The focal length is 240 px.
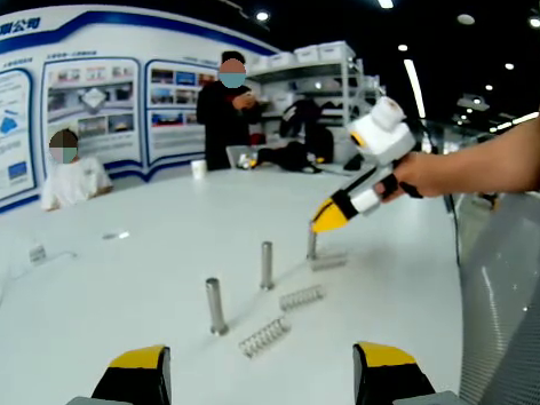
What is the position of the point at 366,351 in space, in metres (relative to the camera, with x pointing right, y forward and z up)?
(0.045, 0.088, -0.065)

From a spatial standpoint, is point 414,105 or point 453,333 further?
point 414,105

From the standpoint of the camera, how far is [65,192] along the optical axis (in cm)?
127.6

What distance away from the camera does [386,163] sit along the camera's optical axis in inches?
10.69

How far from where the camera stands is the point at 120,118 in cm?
183.8

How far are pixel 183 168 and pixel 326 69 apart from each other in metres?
1.910

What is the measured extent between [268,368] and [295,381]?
25 mm

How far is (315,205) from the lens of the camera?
63.9 cm

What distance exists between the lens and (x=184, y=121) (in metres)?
2.432

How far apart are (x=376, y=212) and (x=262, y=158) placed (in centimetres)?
88.9

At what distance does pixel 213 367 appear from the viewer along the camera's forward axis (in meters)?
0.158

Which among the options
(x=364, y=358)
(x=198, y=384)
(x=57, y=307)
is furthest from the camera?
(x=57, y=307)

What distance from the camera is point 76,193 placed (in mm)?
1322

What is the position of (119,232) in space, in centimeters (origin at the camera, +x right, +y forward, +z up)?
(-32.5, 44.9, -5.7)

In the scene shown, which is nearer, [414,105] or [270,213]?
[270,213]

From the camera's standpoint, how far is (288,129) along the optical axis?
2354mm

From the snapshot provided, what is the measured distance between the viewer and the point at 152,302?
0.777ft

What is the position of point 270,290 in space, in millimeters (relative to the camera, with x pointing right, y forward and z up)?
(1, 271, -102)

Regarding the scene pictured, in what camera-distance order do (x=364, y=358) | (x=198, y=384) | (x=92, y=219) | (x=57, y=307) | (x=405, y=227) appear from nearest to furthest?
(x=364, y=358) → (x=198, y=384) → (x=57, y=307) → (x=405, y=227) → (x=92, y=219)

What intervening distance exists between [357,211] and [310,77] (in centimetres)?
289.2

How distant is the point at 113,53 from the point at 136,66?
0.294 metres

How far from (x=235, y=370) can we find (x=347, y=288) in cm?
16.8

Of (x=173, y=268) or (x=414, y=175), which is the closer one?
(x=414, y=175)
